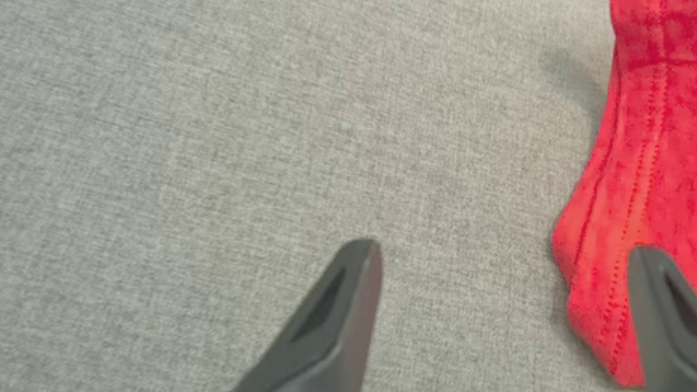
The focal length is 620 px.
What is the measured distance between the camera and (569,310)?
0.571 feet

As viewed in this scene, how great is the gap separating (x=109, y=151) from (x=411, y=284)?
89 mm

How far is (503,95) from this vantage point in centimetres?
21.9

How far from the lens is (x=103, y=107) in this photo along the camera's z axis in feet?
0.623

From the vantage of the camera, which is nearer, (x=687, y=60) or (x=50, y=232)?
(x=50, y=232)

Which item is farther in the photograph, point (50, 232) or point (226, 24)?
point (226, 24)

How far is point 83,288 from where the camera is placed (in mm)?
165

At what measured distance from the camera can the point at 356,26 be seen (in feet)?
0.730

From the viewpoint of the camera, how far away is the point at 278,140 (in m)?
0.193

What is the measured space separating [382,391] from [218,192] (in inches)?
2.79

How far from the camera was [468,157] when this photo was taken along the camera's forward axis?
201 mm

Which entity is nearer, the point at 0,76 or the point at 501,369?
the point at 501,369

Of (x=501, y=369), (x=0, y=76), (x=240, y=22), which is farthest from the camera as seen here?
(x=240, y=22)

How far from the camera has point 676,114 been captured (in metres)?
0.194

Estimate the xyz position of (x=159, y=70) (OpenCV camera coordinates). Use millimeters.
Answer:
(-54, -37, 199)

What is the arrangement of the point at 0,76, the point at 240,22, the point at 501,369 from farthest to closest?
the point at 240,22
the point at 0,76
the point at 501,369

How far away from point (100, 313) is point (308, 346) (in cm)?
9.7

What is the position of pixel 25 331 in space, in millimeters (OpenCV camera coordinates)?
(-74, 32, 159)

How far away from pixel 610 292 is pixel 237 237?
0.108m

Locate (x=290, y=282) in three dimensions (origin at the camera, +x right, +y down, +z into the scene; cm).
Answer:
(-1.5, 2.3, 17.2)

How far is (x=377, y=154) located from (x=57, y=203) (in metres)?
0.086

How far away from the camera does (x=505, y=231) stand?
0.621 ft

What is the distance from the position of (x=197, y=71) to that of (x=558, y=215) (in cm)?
12.1
